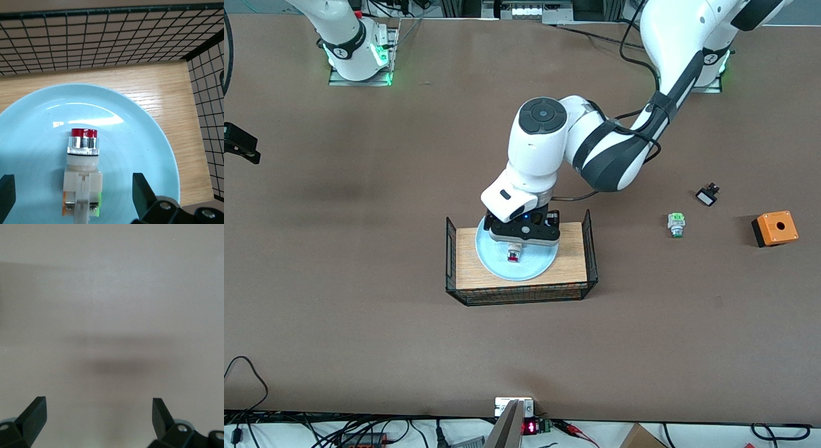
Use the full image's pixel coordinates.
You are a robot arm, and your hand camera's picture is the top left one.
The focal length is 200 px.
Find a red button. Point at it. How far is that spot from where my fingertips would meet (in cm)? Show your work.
Where the fingertips would meet: at (74, 178), depth: about 16.4 cm
Red button: at (82, 172), depth: about 16.2 cm
Forward = object depth - fingertip depth = 16.2 - 16.4 = -0.2 cm
Right of the fingertips: about 0.7 cm
Down from the fingertips: about -0.5 cm
Straight-line distance = sqrt(forward^2 + right^2 + down^2) = sqrt((-0.2)^2 + 0.7^2 + (-0.5)^2) = 0.9 cm
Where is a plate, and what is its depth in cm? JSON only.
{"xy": [23, 142], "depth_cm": 18.7}
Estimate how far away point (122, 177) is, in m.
0.194
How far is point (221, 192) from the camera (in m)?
0.204
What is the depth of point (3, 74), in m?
0.195
